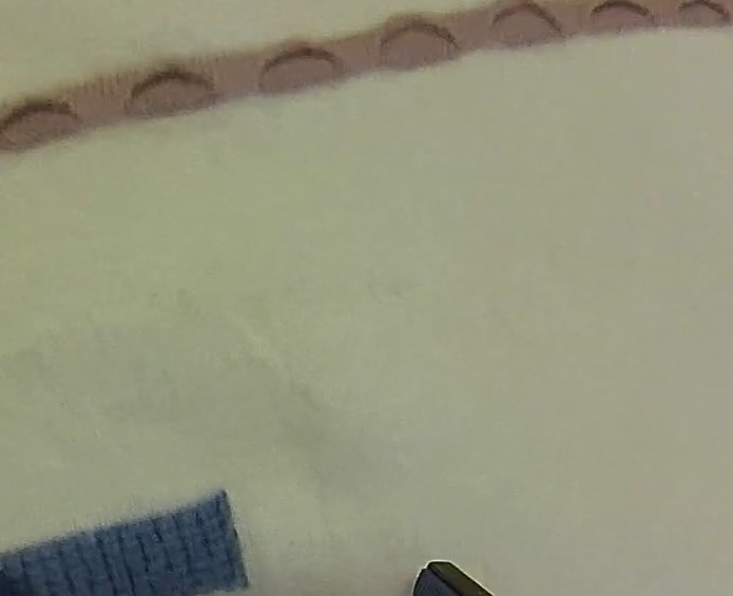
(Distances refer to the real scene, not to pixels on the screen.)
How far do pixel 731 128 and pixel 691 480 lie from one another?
115 millimetres

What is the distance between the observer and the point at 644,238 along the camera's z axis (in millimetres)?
219

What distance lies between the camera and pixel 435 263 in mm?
202

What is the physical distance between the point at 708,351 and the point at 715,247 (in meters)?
0.032

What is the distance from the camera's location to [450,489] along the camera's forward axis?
0.189 metres

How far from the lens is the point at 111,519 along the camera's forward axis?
16.9 cm

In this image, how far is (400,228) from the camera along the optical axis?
0.664ft

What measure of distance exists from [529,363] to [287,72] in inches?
3.90

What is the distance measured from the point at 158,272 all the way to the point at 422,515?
0.087m

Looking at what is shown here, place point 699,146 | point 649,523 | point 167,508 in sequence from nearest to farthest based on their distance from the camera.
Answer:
point 167,508
point 649,523
point 699,146

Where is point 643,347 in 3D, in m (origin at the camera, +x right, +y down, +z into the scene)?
(0.078, 0.012, 0.212)

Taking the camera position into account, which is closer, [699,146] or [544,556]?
[544,556]

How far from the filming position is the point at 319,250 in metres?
0.196

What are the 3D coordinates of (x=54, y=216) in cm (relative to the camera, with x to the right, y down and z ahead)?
(-7.6, -2.1, 18.3)

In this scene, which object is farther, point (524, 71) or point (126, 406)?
point (524, 71)

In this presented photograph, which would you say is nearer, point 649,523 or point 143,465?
point 143,465

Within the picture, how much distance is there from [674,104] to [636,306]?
0.071 m

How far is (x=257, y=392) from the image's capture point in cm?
18.4

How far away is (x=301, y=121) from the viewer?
204mm

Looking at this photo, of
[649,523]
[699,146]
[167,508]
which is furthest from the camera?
[699,146]

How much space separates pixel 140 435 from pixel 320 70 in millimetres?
108

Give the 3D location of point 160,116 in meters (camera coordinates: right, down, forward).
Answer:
(-0.052, -0.048, 0.196)

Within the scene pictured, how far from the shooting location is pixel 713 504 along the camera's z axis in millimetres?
210
